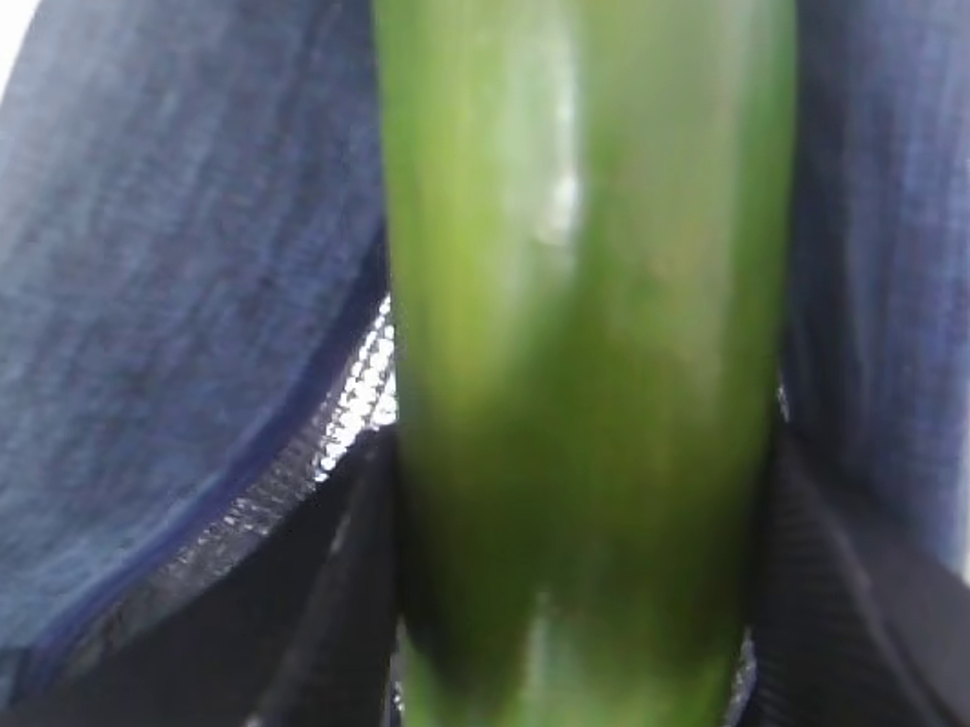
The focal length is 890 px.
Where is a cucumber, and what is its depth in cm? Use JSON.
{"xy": [586, 50], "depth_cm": 7.9}
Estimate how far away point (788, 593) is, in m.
0.098
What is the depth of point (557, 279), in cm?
8.6
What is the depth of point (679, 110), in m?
0.081
